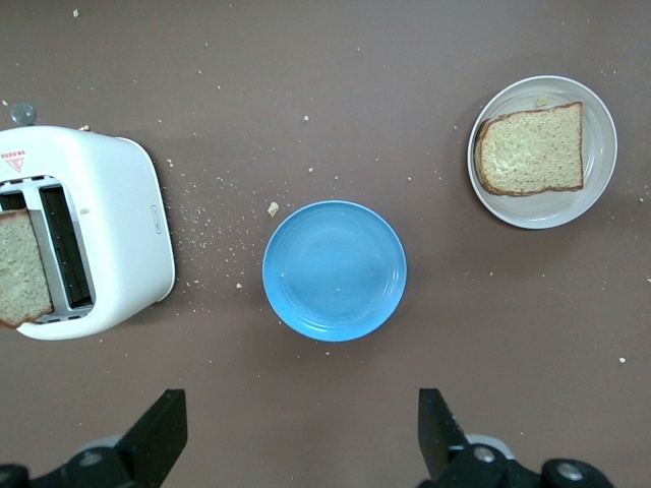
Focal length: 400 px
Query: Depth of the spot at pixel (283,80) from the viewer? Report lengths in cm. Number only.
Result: 52.7
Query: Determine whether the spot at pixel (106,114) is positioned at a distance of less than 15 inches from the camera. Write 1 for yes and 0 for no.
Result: 0
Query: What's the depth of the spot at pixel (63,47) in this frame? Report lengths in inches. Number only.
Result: 20.5
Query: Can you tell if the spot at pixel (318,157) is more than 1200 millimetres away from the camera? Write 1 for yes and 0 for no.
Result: 0
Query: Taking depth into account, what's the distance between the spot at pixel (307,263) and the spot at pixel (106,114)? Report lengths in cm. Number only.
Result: 34.3
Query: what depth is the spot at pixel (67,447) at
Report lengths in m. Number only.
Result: 0.609
